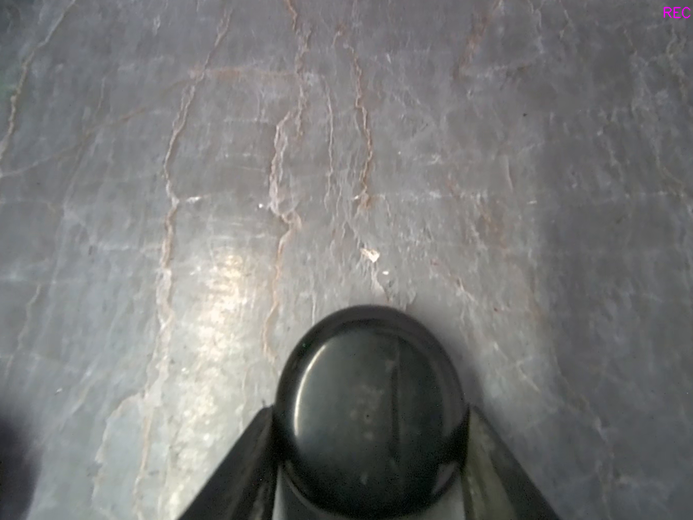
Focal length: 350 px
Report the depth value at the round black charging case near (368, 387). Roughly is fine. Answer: Approximately 0.09 metres.
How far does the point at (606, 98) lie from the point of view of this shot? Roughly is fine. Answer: Approximately 0.12 metres.
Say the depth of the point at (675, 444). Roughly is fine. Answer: Approximately 0.09 metres.
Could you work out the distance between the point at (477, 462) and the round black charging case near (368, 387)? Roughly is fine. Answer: Approximately 0.03 metres.
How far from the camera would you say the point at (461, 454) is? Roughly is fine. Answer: Approximately 0.09 metres.
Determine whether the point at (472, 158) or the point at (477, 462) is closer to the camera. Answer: The point at (477, 462).
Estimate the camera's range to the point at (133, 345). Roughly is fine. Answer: Approximately 0.12 metres.
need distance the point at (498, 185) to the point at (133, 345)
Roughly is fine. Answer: Approximately 0.13 metres.
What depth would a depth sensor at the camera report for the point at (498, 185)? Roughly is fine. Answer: Approximately 0.11 metres.
